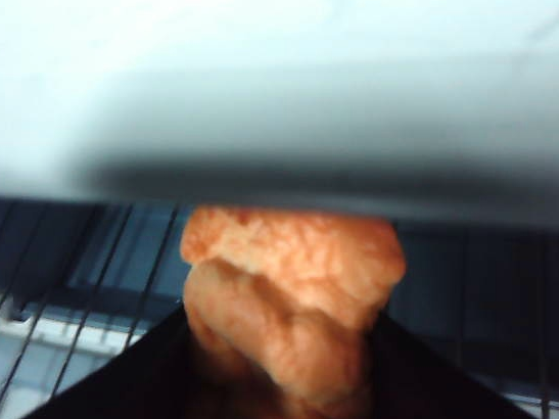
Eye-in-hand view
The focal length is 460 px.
What is the distance between the surface at x=29, y=264 and the surface at x=211, y=124, measured point to point? Round it. My estimate is 22 cm.
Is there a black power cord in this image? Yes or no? no
Say which is nearer to the lens: the bread at x=292, y=285 or the surface at x=109, y=295. The bread at x=292, y=285 is closest.
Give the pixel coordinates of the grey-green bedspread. I can't spot any grey-green bedspread.
Estimate how far from the lens the surface at x=204, y=159 is. Round it. It's 7 cm away.
